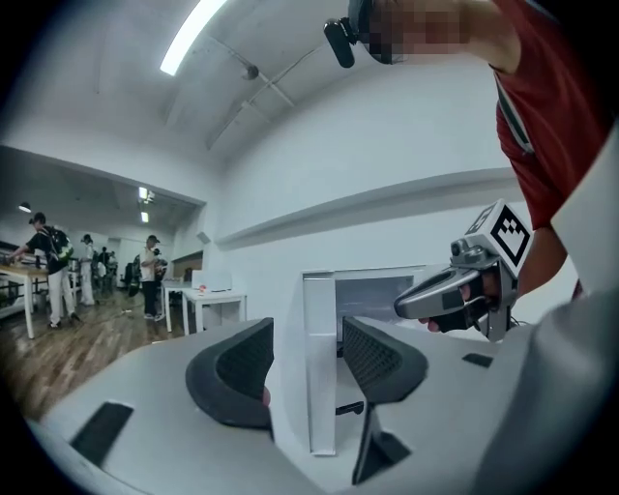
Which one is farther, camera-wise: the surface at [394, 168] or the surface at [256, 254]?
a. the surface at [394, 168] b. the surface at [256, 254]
b. the surface at [256, 254]
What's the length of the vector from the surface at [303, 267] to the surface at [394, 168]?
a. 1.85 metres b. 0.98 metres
b. 0.98 metres
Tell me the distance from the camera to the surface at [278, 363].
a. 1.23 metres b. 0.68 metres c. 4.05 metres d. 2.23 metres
a. 1.23 metres
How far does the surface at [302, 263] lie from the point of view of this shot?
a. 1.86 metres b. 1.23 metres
b. 1.23 metres
